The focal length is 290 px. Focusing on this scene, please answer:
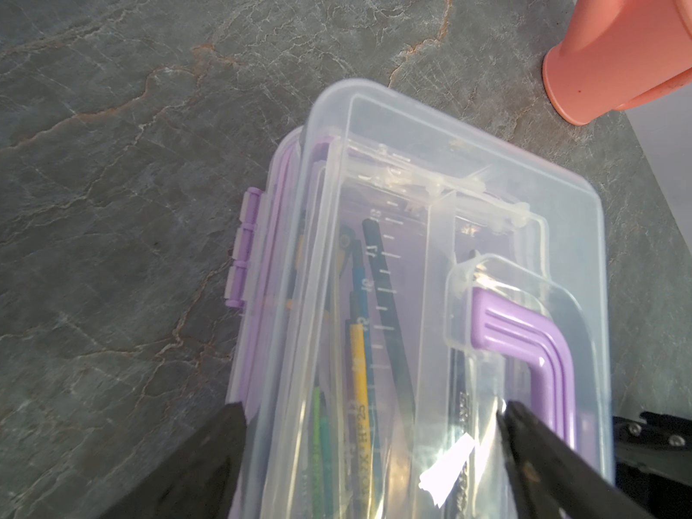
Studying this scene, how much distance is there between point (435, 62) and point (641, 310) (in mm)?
371

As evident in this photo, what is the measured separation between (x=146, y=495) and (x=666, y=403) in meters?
0.517

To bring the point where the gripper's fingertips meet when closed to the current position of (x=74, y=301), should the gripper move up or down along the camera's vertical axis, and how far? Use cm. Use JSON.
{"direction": "up", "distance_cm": 2.8}

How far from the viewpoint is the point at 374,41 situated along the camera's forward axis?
251 mm

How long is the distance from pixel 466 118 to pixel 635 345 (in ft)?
1.049

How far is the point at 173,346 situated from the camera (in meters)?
0.177

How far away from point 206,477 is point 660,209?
22.95 inches

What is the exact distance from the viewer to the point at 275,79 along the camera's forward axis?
21.8cm

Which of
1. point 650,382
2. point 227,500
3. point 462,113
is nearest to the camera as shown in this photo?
point 227,500

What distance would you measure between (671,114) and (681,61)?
0.177m

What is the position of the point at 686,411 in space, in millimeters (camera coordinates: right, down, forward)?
(430, 180, 338)

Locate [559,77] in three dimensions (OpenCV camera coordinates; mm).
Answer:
(239, -191, 307)

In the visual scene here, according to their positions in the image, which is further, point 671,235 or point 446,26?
point 671,235

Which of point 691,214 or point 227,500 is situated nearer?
point 227,500

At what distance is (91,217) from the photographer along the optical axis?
17.3 cm

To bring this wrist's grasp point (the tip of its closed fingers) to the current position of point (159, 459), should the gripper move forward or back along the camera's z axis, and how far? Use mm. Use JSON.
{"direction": "forward", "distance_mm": 73}

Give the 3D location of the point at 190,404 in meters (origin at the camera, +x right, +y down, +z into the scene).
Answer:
(-0.089, 0.079, 0.176)

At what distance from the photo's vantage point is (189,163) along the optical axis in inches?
7.56

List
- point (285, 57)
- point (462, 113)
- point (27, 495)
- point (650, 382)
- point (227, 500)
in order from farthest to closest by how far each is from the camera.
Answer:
point (650, 382), point (462, 113), point (285, 57), point (27, 495), point (227, 500)

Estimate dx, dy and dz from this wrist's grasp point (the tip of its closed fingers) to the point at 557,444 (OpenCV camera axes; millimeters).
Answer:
(47, -5, -25)

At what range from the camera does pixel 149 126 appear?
0.188m

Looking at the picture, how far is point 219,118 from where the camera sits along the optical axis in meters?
0.201

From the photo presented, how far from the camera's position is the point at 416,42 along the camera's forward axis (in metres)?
0.267

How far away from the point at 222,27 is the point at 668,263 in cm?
57.6

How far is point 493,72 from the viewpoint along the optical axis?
0.297m

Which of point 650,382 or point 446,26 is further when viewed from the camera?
point 650,382

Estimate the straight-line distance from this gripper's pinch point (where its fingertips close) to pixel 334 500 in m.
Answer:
0.064
